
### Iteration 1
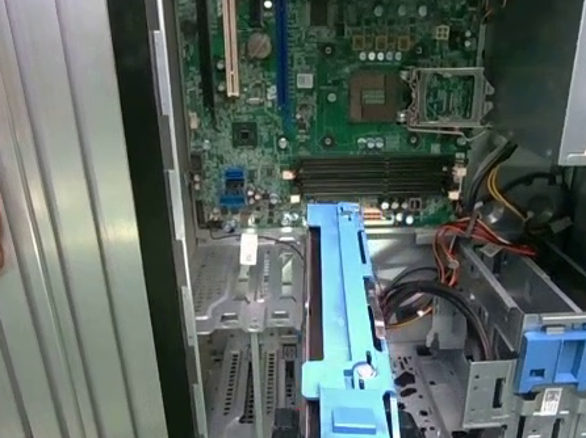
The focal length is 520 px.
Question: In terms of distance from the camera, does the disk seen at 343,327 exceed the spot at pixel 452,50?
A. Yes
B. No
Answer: B. No

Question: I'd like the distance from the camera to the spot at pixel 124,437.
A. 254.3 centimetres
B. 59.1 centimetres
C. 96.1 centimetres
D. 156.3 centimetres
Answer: B. 59.1 centimetres

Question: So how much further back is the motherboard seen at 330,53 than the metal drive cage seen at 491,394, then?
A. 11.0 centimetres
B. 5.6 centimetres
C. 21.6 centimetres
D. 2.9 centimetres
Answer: B. 5.6 centimetres

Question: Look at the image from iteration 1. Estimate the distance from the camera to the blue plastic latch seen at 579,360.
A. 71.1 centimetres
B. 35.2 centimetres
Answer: B. 35.2 centimetres


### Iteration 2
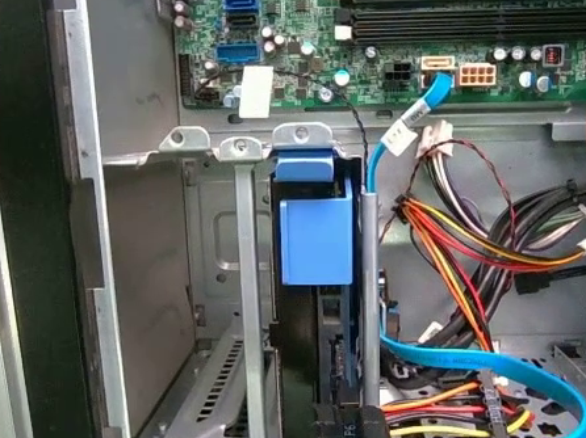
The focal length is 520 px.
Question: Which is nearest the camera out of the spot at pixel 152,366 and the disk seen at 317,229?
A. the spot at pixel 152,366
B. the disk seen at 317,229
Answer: B. the disk seen at 317,229

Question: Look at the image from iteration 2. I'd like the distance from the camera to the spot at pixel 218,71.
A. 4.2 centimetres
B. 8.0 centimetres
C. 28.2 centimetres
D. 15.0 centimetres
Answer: C. 28.2 centimetres


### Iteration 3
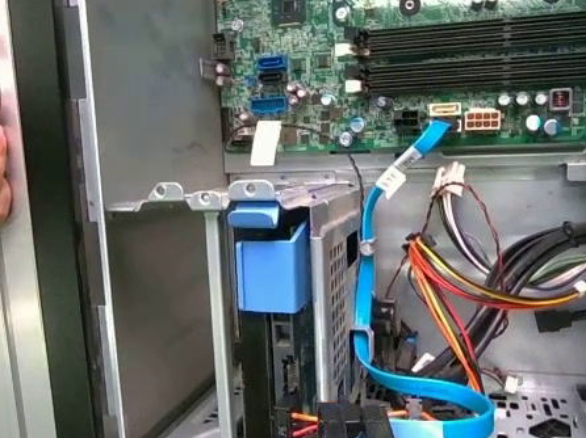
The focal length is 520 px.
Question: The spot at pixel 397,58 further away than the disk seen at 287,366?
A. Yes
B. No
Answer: A. Yes

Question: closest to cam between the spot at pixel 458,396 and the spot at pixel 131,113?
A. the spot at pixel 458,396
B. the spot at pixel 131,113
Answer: A. the spot at pixel 458,396

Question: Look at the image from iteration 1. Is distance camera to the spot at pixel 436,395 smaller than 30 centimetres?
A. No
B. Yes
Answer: A. No

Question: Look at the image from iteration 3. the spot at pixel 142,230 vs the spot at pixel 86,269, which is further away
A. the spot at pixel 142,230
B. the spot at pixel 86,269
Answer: A. the spot at pixel 142,230

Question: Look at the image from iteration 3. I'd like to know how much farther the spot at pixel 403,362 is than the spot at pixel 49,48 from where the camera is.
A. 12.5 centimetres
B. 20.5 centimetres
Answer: A. 12.5 centimetres

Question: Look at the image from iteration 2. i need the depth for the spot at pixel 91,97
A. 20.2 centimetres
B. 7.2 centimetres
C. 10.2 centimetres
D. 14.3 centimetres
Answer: D. 14.3 centimetres

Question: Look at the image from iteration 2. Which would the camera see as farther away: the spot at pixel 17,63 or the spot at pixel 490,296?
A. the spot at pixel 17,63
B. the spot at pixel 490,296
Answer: B. the spot at pixel 490,296

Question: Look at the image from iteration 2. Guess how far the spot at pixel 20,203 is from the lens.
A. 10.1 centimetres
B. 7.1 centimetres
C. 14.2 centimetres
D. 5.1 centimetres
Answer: C. 14.2 centimetres

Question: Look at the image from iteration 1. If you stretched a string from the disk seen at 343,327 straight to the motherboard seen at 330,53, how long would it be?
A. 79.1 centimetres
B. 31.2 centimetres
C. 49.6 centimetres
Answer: B. 31.2 centimetres

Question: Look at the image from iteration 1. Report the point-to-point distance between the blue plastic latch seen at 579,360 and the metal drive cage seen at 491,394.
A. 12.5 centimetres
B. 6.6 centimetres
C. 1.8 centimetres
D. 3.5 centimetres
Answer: B. 6.6 centimetres

